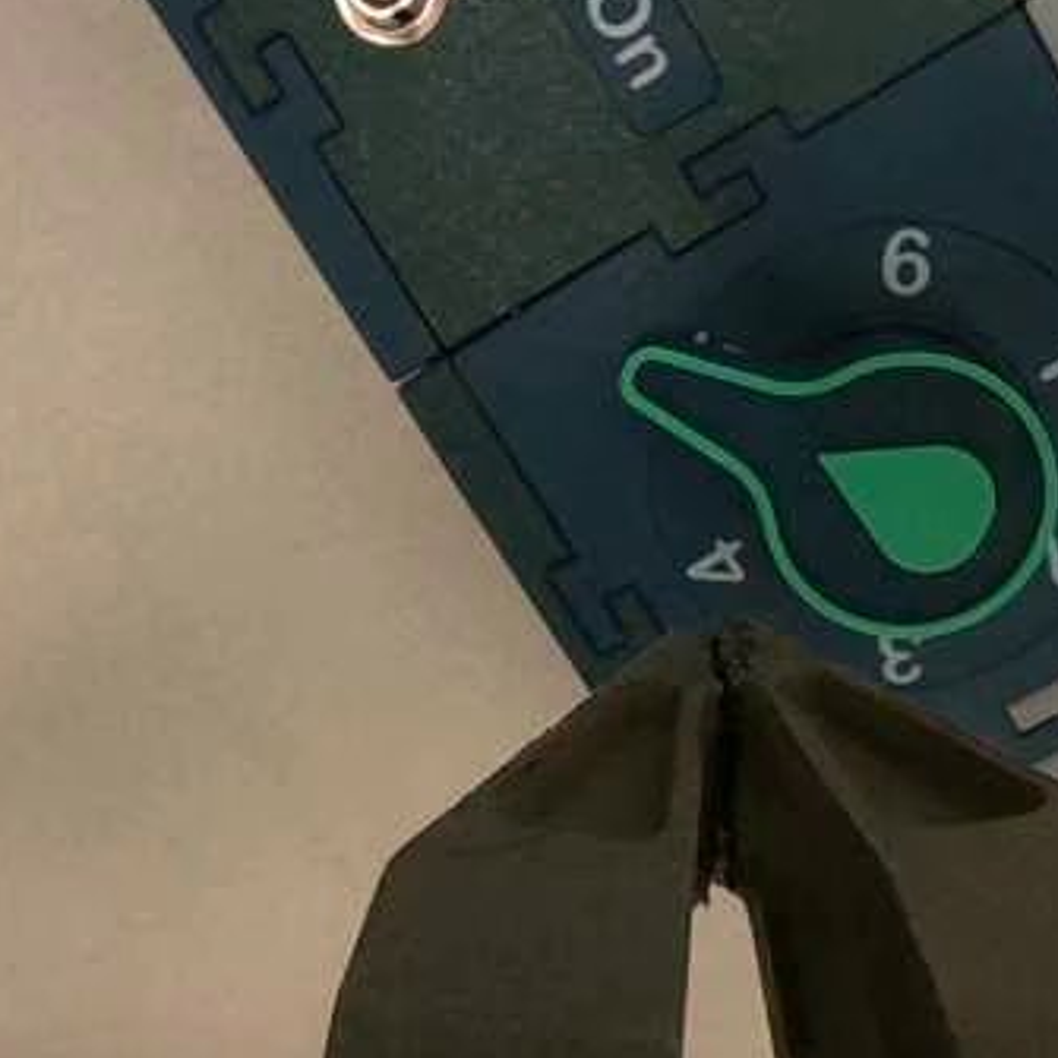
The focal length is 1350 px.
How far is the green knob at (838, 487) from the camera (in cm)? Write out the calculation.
True span ≈ 3.6 cm
Edges: (835, 622), (841, 366)
Span in the image = √((841 - 835)² + (622 - 366)²) = 256 px
Depth = focal length × true span / span in the image = 1350 × 3.6 / 256 = 19.0 cm
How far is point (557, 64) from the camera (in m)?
0.197
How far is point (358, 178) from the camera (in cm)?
20.2
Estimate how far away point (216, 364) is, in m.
0.300
